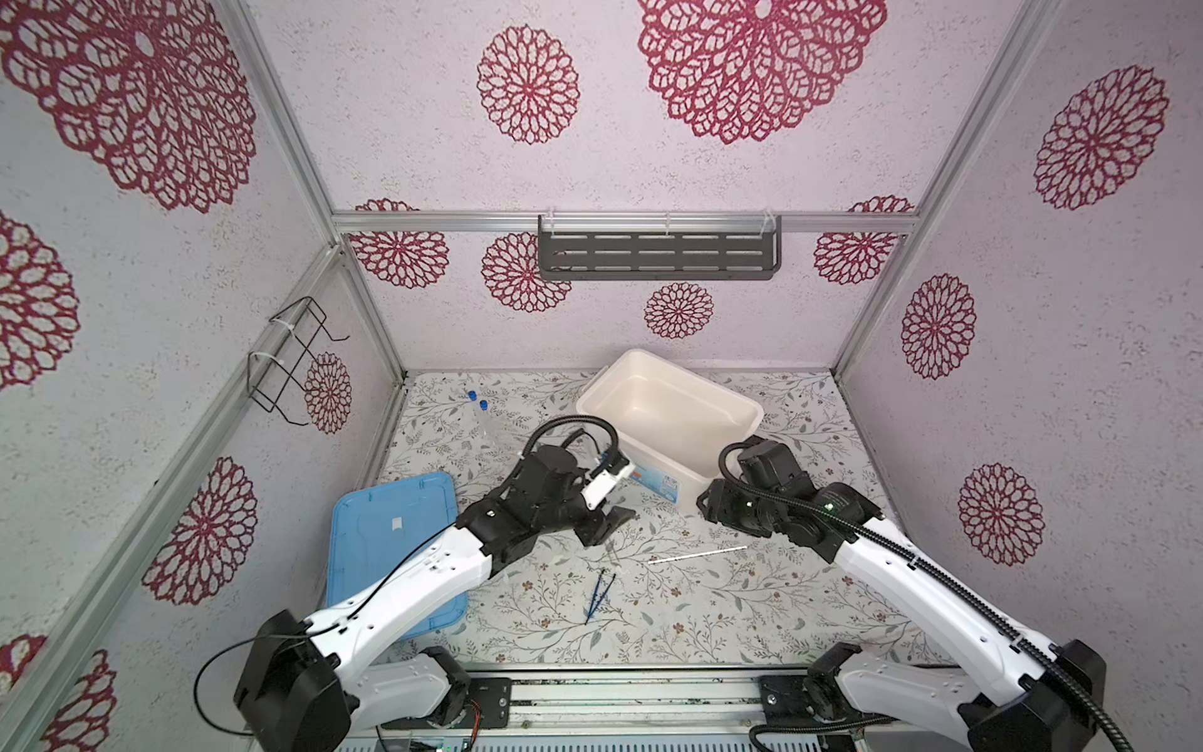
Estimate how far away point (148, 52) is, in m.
0.578
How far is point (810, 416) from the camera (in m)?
1.154
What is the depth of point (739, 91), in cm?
78.8
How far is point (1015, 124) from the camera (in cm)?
76.8
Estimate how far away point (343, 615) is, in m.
0.439
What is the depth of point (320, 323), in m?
0.871
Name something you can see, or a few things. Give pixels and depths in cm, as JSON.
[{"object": "blue tweezers", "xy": [594, 603], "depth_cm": 85.7}]
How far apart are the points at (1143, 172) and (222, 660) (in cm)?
114.5
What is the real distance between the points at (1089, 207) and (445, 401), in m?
1.224
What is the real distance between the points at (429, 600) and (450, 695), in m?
0.258
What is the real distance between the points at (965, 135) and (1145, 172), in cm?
31.0
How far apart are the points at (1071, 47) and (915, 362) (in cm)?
53.1
